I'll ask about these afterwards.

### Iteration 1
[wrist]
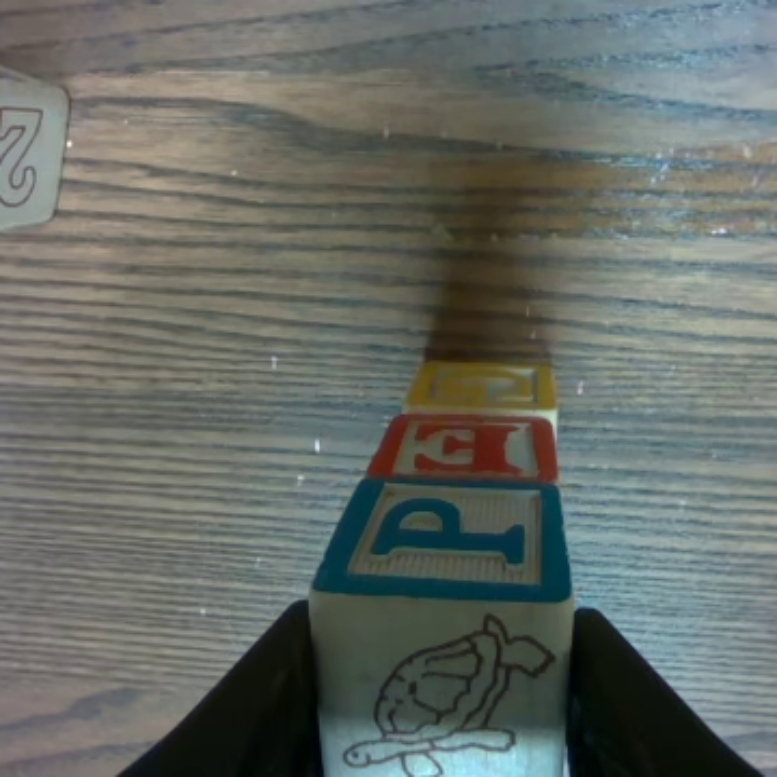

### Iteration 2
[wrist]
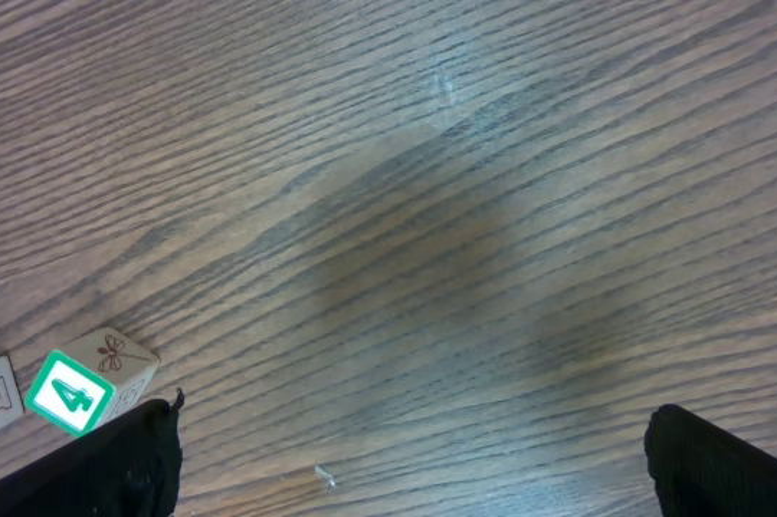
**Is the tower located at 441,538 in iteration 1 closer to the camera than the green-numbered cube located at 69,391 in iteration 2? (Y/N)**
Y

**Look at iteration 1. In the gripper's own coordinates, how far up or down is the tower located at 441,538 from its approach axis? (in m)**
up: 0.017

